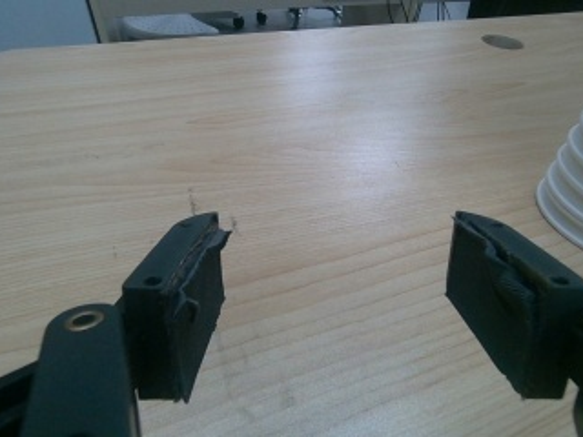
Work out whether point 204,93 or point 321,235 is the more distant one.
Point 204,93.
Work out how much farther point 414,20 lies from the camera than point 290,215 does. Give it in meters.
About 1.364 m.
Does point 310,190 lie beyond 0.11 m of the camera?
Yep.
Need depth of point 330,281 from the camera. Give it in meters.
About 0.195 m.
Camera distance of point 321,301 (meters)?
About 0.186 m.
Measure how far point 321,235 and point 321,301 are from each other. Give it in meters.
About 0.043 m.
